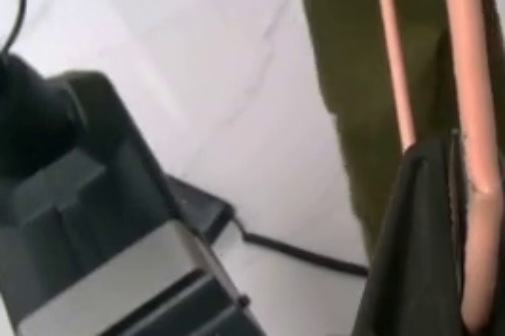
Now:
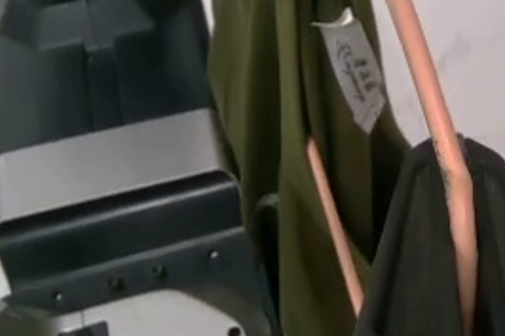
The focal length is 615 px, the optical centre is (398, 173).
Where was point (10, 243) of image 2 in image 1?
out of view
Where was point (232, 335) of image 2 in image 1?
out of view
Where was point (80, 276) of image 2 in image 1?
out of view
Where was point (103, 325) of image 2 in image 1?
out of view
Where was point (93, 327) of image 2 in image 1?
out of view
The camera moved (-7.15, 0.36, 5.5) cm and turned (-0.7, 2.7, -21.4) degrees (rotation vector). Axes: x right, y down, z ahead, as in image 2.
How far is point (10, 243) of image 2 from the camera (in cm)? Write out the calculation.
In image 1: out of view, so can't triangulate
Depth: about 35.8 cm
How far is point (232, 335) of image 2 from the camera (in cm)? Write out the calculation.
In image 1: out of view, so can't triangulate
Depth: about 34.8 cm
